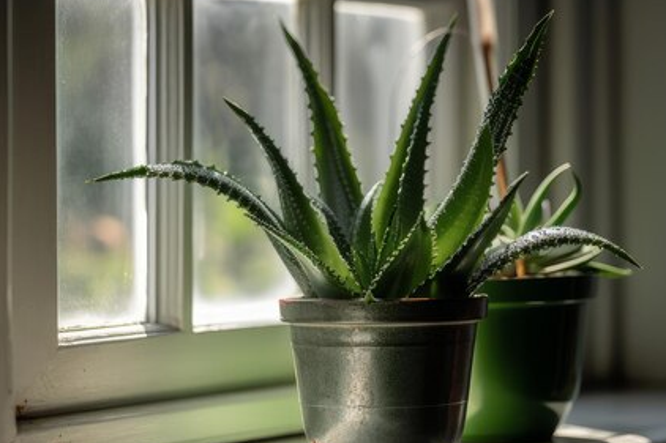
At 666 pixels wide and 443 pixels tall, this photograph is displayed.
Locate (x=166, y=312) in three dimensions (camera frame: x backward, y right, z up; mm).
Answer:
(-1129, -149, -82)

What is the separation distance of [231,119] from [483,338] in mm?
317

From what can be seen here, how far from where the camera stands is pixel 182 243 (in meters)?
1.12

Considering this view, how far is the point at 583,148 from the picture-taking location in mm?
1489

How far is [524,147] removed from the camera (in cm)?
144

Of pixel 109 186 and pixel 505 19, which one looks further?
pixel 505 19

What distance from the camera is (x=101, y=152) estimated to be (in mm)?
1091

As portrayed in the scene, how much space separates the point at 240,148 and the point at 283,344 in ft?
0.63

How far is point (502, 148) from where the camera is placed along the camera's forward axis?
103 centimetres

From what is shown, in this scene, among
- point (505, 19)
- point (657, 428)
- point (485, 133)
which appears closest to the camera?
point (485, 133)

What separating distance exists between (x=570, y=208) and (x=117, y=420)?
444 millimetres

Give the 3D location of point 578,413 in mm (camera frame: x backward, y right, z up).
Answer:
(-1309, 256, -201)

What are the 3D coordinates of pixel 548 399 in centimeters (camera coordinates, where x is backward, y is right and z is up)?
(-111, 19, -16)

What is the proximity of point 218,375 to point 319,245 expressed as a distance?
0.71 feet

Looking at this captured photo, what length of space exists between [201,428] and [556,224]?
1.19 feet

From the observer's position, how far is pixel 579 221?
150cm

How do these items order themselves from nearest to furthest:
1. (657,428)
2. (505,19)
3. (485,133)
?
1. (485,133)
2. (657,428)
3. (505,19)

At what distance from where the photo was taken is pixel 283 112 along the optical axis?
4.08 ft

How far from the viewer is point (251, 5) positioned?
1.22 meters

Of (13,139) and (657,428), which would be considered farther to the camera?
(657,428)

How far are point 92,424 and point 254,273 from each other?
10.0 inches

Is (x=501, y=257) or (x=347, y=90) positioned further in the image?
(x=347, y=90)

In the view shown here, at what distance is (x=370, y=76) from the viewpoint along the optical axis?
1.34 m
